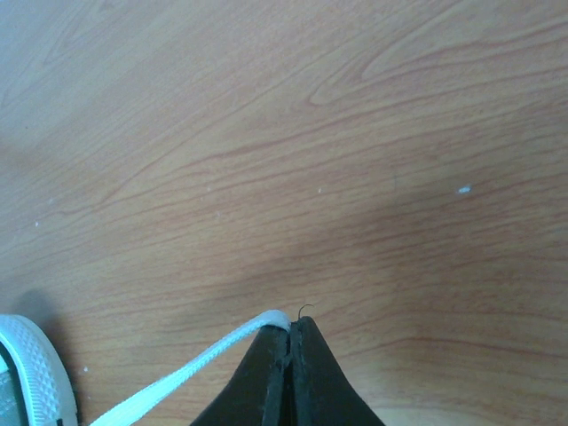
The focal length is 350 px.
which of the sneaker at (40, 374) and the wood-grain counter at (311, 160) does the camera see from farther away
the sneaker
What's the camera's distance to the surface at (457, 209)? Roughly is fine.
5 in
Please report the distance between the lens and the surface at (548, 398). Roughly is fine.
4 in
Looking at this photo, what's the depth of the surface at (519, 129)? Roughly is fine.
5 in
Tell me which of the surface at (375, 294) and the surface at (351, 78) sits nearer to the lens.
the surface at (375, 294)
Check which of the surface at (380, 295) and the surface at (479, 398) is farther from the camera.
the surface at (380, 295)
